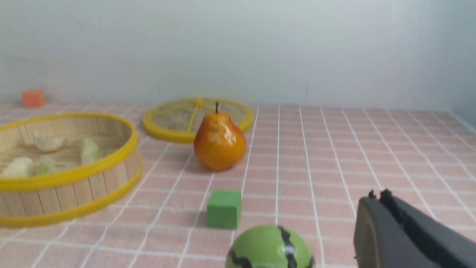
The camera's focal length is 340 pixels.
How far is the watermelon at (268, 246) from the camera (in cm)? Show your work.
Real size ≈ 6.3 cm
Opposite edges: (231, 246), (308, 246)
Apparent size = 308 - 231 = 77 px
Distance = focal length * real size / apparent size = 340 * 6.3 / 77 = 27.8 cm
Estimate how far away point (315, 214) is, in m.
0.421
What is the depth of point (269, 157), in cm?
56.4
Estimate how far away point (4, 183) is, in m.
0.376
